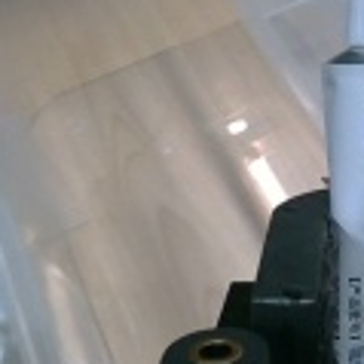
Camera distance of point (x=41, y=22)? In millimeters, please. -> Roughly 459 mm from the viewpoint.
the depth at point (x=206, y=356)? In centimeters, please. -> Approximately 7.5 cm.
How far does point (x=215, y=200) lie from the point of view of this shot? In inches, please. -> 14.3 in.
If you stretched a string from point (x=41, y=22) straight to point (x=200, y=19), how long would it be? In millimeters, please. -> About 101 mm.
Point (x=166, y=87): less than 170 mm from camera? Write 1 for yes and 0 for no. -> 0
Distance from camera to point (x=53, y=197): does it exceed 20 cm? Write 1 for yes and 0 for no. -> 1
